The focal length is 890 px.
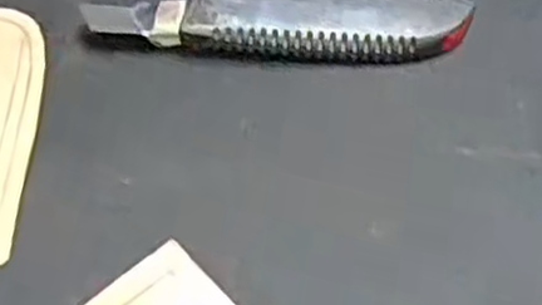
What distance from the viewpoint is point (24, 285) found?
31.5cm

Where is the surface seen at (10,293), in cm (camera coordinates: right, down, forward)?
(-8.9, 4.8, 31.3)

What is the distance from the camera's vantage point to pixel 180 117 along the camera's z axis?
37.1 centimetres

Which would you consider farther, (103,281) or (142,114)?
(142,114)

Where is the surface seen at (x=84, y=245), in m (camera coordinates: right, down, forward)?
(-0.067, 0.033, 0.326)

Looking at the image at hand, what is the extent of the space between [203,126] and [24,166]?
2.83 inches

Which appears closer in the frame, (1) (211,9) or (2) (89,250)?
(2) (89,250)

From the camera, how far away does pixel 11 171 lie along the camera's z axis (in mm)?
348

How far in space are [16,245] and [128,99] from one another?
83 millimetres

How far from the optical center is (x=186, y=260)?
1.002 feet

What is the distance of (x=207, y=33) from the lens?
15.14 inches

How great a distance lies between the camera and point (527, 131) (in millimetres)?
359

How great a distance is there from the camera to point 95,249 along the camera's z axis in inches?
12.77

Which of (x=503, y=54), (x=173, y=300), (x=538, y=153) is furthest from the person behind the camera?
(x=503, y=54)

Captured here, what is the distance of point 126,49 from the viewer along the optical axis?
0.40 m

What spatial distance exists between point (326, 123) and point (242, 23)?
59 mm

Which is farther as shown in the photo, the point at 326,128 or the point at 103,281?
the point at 326,128

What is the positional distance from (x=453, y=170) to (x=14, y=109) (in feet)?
0.59

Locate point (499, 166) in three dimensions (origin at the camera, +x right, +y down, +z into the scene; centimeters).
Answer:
(9.1, 0.6, 35.0)

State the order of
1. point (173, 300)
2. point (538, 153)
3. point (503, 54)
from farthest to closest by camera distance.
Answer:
1. point (503, 54)
2. point (538, 153)
3. point (173, 300)

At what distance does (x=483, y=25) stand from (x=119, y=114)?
6.47 inches

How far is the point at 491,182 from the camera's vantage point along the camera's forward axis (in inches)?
13.66

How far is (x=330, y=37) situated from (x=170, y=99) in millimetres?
74
